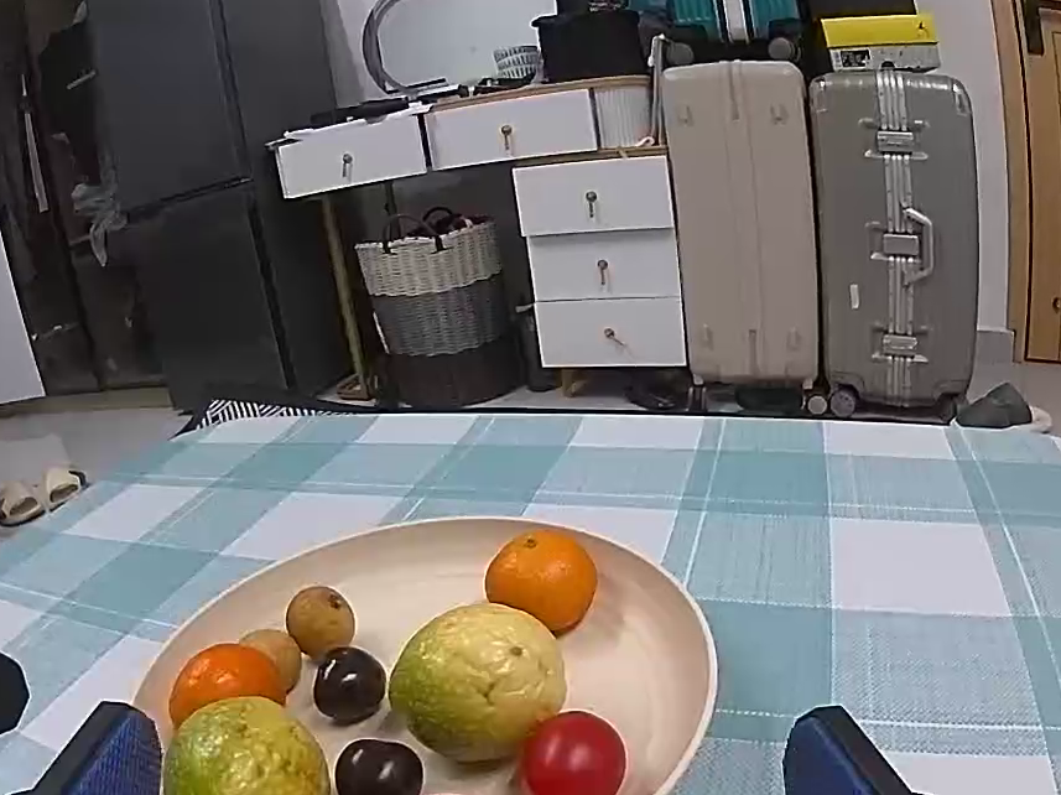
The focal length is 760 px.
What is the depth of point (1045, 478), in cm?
32.1
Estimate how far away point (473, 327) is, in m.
1.81
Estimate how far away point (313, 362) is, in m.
2.09
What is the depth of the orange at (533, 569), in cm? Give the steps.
True span ≈ 3.8 cm
Edges: (498, 552), (591, 598)
Span in pixels = √((591 − 498)² + (598 − 552)²) = 104 px
Distance from the camera = focal length × true span / span in pixels = 760 × 3.8 / 104 = 27.8 cm
